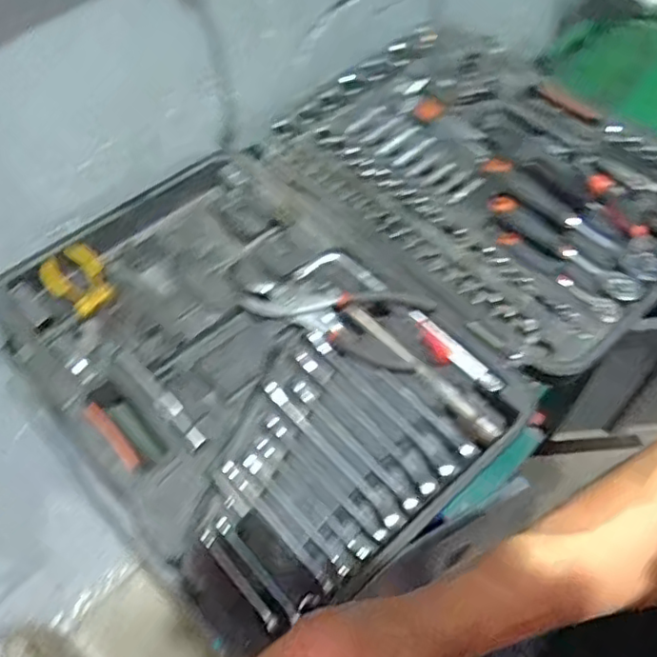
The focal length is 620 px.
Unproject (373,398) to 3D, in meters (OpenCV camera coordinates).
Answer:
(0.044, 0.069, 0.605)

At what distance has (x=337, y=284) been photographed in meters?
0.682

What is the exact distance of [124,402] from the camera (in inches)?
23.48

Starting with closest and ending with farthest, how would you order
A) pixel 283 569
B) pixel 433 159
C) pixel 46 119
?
pixel 283 569 < pixel 46 119 < pixel 433 159

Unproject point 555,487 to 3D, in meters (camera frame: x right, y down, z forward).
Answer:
(0.560, 0.391, 1.504)

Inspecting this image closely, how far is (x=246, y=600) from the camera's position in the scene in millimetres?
502

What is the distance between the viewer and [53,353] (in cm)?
65.5

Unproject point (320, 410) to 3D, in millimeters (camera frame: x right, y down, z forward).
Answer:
(-8, 80, 599)

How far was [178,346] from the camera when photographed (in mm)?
649

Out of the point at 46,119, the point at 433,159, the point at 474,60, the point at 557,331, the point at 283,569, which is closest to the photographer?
the point at 283,569

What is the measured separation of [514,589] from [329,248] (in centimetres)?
45.7

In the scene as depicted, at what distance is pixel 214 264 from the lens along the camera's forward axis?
0.716 m

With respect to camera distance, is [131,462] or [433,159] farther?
[433,159]

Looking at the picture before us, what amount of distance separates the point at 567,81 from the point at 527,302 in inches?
29.59

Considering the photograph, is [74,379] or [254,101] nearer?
[74,379]

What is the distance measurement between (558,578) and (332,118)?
630mm

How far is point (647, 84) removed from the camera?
3.667 ft

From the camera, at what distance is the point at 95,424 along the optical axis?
0.580 meters

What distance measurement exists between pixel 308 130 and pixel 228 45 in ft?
0.467

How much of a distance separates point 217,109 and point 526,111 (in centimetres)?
40.5

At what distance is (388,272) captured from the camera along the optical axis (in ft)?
2.233

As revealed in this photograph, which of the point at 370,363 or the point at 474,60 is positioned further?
the point at 474,60

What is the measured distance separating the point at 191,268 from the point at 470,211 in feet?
1.066
